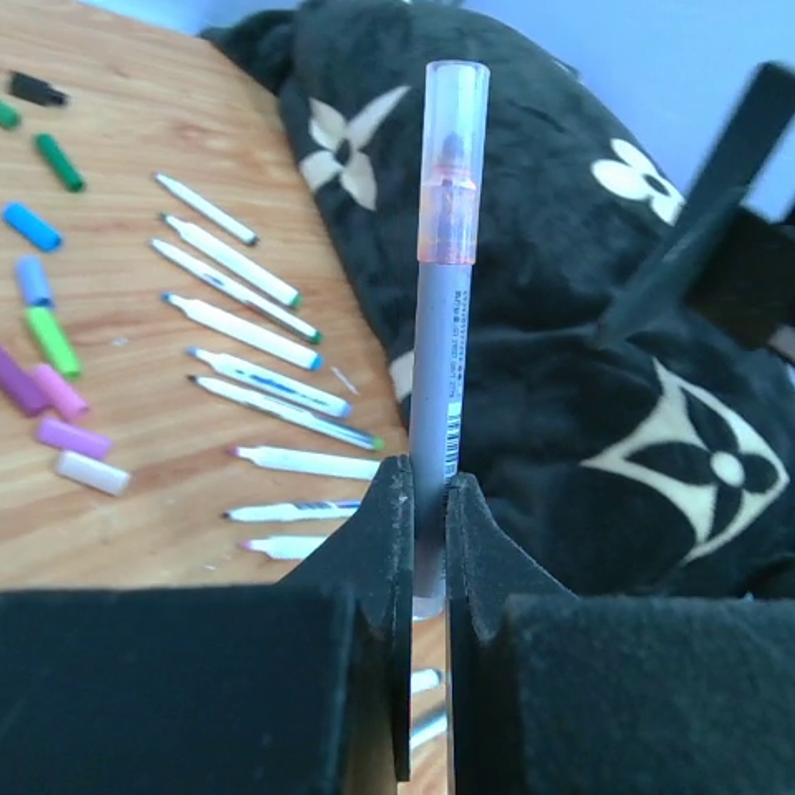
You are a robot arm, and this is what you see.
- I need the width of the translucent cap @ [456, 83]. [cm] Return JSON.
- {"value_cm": 1.2}
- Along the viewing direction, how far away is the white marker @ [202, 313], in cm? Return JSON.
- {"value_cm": 41.1}
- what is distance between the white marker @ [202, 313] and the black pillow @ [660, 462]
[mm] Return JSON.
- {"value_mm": 294}
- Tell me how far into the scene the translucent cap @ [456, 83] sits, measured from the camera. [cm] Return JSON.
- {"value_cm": 12.2}
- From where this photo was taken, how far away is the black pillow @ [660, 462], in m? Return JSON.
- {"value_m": 0.367}
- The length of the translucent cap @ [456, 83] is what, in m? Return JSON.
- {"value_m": 0.038}
